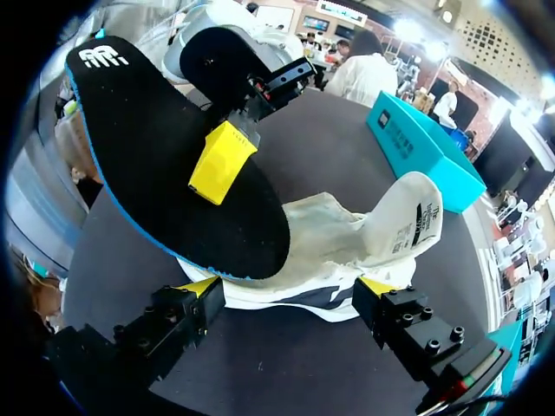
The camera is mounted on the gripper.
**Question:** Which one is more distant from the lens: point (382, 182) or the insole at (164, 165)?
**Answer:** point (382, 182)

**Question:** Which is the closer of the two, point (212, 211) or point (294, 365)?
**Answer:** point (212, 211)

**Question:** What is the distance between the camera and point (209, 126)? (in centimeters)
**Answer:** 9.9

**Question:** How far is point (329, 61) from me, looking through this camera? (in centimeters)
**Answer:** 173.6

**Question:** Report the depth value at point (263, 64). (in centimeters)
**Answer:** 10.9

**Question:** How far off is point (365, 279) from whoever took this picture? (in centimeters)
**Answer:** 9.8

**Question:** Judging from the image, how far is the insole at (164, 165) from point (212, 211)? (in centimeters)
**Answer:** 3.6

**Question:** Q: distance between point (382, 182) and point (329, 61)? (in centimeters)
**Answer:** 236.8

